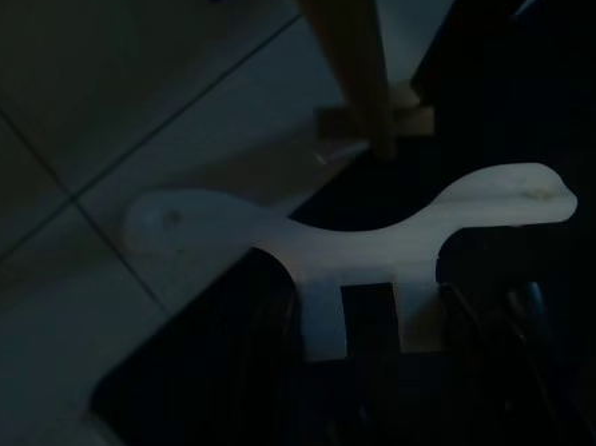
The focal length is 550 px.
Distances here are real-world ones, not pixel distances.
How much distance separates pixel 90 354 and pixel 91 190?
20.4cm

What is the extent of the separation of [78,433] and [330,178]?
1.410 feet

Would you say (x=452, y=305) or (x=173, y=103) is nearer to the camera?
(x=452, y=305)

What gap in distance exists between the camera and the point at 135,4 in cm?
76.3

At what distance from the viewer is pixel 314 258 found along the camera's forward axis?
0.352 ft

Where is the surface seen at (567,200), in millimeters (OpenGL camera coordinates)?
(57, 5, -113)

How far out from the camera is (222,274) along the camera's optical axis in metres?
0.677

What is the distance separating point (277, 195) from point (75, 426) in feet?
1.197

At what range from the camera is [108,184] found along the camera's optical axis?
2.310ft

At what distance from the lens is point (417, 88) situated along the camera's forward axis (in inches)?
26.97

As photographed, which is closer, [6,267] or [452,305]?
[452,305]

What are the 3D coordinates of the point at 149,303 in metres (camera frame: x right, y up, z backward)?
(-0.181, -0.099, -0.674)

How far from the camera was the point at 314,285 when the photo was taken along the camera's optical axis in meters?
0.106

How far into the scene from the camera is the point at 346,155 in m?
0.696

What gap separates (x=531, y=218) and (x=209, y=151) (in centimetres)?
62.3

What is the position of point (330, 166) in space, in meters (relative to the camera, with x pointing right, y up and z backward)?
(0.043, 0.072, -0.695)

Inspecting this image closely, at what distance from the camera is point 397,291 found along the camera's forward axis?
10.6 cm

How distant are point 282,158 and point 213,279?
0.176m

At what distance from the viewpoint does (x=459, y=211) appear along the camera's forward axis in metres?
0.110
